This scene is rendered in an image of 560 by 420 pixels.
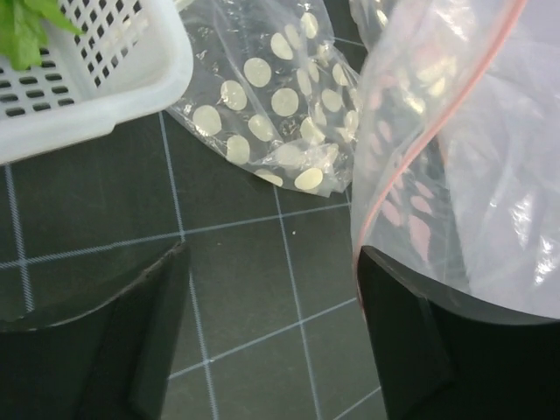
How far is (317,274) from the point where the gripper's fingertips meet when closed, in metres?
0.225

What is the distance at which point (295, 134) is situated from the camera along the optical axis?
1.170 feet

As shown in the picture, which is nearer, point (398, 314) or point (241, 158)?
point (398, 314)

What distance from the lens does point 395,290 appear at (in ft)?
0.336

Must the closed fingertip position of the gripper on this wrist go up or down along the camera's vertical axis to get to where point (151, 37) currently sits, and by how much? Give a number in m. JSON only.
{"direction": "up", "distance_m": 0.119}

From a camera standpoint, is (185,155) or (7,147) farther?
(185,155)

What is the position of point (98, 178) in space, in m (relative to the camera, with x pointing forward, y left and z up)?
(0.254, 0.136, 0.025)

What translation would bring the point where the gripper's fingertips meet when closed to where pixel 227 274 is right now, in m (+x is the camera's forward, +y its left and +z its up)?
(0.155, 0.044, -0.037)

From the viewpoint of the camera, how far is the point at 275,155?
1.118 feet

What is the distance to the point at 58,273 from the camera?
0.231m

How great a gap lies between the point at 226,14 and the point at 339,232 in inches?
10.03

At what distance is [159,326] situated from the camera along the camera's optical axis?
4.39 inches

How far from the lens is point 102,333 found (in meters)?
0.075

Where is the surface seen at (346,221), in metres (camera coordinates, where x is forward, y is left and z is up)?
(0.404, -0.077, -0.012)

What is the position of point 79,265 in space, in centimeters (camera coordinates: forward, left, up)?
(23.9, 14.1, -3.8)

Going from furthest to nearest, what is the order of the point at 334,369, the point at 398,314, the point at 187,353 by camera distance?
the point at 334,369 → the point at 187,353 → the point at 398,314

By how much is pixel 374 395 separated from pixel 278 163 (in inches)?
11.19

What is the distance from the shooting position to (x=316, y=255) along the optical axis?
0.368 metres

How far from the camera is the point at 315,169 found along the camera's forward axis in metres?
0.365

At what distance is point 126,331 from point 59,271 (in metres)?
0.182

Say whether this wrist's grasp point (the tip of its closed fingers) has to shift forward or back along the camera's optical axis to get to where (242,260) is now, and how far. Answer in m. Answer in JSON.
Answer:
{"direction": "forward", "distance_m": 0.166}

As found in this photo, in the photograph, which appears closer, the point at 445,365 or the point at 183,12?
the point at 445,365

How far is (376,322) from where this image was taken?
0.122m

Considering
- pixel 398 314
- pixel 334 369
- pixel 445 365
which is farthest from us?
pixel 334 369

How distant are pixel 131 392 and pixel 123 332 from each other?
0.062 ft

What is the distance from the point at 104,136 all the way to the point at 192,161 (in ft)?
0.232

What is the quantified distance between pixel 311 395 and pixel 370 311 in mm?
253
